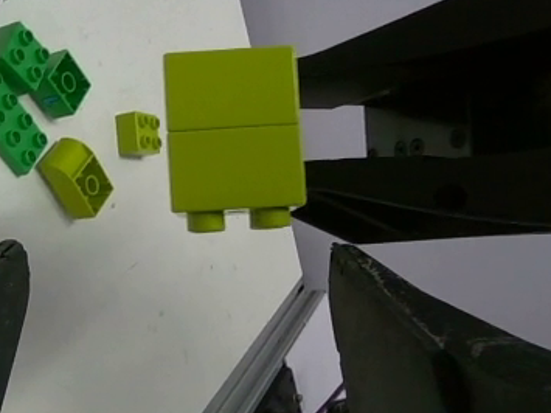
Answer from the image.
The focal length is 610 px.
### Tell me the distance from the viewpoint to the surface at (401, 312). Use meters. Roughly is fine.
0.10 m

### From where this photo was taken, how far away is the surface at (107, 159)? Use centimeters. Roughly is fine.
45 cm

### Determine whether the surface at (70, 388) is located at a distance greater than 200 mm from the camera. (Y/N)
Y

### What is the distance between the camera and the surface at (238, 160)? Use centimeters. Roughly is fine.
14 cm

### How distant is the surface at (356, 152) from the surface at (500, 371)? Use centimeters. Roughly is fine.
74 cm

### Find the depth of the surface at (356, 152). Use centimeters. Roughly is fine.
80 cm

